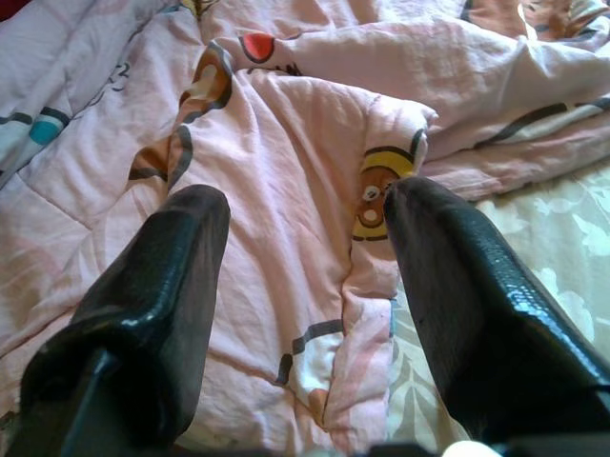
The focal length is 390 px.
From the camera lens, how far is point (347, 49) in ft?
1.126

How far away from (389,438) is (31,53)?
0.503 metres

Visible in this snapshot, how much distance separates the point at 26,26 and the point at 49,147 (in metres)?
0.146

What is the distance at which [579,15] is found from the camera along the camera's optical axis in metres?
0.446

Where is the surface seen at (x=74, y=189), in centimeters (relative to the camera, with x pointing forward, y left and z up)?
(36.1, 21.3, 3.1)

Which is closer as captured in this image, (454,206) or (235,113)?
(454,206)

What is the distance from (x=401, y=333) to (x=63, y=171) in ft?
1.137

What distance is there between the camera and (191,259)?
0.212ft

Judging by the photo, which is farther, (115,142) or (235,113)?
(115,142)

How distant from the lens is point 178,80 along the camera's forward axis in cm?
43.3

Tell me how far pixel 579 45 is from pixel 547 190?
162 mm

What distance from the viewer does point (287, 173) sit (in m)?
0.312

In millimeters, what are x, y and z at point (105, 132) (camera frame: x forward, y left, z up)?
(396, 202, 94)

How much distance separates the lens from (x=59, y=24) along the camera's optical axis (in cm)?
43.8

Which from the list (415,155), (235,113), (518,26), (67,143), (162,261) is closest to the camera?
(162,261)

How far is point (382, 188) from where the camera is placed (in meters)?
0.288

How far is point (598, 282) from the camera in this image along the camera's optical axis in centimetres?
32.3

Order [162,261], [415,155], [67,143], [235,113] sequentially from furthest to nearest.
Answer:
[67,143]
[235,113]
[415,155]
[162,261]

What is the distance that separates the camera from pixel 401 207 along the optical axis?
91 mm

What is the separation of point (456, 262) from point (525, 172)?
35.6 cm

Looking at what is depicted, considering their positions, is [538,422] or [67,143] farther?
[67,143]

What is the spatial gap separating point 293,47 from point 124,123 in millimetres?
194

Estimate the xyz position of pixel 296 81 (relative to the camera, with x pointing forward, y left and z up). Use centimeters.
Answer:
(33.6, 0.3, 12.5)
